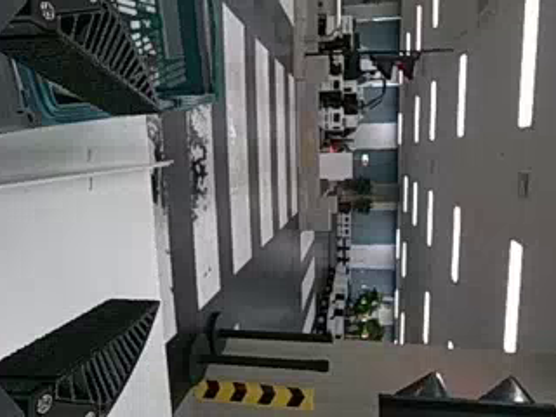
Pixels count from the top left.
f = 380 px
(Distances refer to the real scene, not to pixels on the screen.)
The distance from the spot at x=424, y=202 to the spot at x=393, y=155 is 458.9 centimeters.
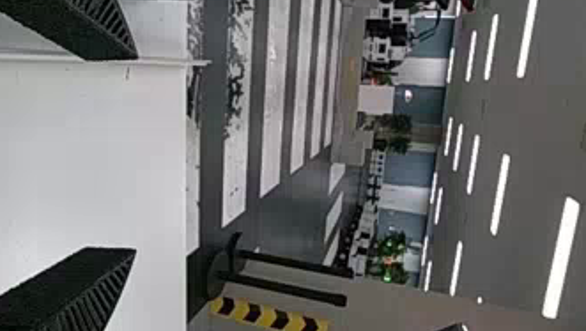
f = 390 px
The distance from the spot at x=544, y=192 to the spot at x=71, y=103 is 498.4 centimeters.
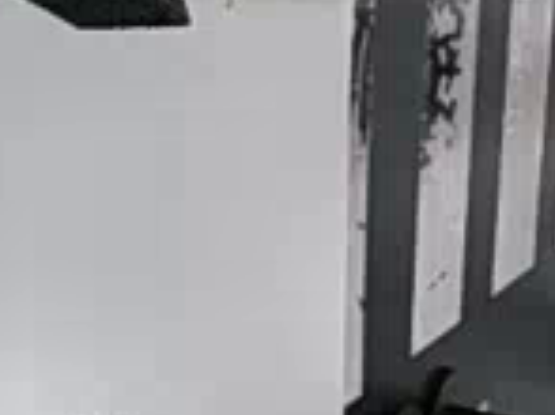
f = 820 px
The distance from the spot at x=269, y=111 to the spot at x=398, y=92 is 183.1 centimeters.
